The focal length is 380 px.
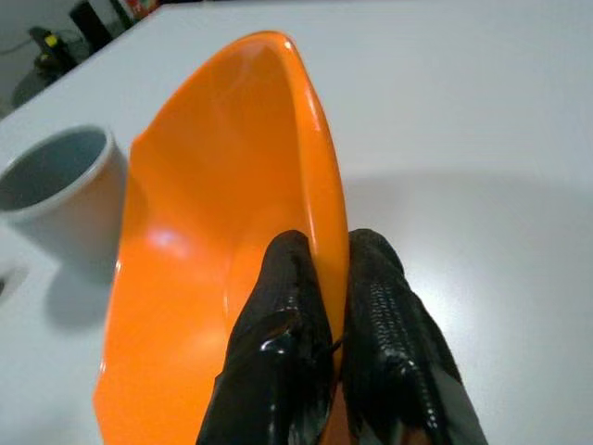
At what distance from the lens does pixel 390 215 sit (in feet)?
0.80

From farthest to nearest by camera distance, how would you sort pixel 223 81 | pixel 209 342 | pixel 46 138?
1. pixel 46 138
2. pixel 209 342
3. pixel 223 81

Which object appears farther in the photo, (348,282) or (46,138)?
(46,138)

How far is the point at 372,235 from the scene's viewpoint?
0.08m

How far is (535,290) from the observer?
187 millimetres

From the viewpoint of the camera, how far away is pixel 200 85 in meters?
0.16

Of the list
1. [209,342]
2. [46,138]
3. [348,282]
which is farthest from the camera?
[46,138]

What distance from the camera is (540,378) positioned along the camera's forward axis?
16.2 cm

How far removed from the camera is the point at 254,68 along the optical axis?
0.13m

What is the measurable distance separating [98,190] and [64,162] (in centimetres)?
5.6

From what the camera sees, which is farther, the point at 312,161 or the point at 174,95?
the point at 174,95

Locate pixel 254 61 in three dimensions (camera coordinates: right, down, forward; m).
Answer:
(-0.013, -0.055, 0.129)

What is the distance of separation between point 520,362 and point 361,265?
0.14m

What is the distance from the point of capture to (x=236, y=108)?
6.29 inches

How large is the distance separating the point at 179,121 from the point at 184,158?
2.2 cm

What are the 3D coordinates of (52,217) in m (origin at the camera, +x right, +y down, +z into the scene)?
(-0.141, -0.002, 0.220)

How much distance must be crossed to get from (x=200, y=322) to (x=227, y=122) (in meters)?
0.11

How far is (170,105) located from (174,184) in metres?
0.05

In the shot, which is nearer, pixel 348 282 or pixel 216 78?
pixel 348 282

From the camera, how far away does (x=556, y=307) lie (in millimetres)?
179

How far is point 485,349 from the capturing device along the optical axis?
0.18 meters

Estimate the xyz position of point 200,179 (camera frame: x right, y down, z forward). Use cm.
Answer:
(-5.1, -2.3, 20.7)

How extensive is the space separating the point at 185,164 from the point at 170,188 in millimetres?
21
